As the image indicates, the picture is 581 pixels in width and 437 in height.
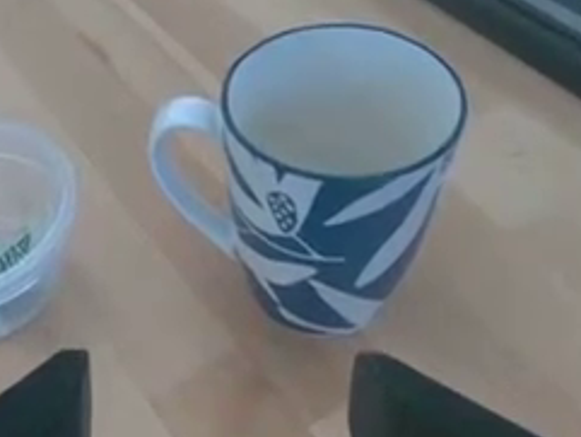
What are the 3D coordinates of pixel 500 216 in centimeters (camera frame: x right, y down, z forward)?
(9.8, 0.0, 39.9)

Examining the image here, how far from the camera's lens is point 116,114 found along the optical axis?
1.458 ft

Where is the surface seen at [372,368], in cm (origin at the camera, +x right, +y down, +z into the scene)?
(1.0, 1.9, 10.4)

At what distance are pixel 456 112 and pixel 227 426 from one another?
0.483ft

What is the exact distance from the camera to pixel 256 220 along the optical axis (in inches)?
11.56

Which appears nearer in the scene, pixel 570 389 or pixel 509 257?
pixel 570 389

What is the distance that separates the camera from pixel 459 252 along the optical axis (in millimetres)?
382

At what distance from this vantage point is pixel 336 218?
0.904ft

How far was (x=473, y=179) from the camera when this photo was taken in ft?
1.37

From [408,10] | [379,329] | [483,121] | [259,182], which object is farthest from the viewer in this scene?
[408,10]

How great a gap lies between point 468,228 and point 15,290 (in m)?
0.21

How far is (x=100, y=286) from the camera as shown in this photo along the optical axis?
1.180ft

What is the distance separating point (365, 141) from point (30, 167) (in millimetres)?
154

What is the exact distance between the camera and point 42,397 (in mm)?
83

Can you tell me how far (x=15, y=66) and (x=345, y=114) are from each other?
247 mm

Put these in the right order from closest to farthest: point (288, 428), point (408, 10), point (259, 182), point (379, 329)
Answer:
1. point (259, 182)
2. point (288, 428)
3. point (379, 329)
4. point (408, 10)

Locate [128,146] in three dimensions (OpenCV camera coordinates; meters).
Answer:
(-0.089, -0.040, 0.427)

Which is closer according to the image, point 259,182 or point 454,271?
point 259,182

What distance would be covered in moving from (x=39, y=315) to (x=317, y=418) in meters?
0.13

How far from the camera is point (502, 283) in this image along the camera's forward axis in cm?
37.1

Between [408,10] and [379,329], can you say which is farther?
[408,10]

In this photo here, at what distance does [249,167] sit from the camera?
0.912 ft

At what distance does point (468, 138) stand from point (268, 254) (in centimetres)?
17.6
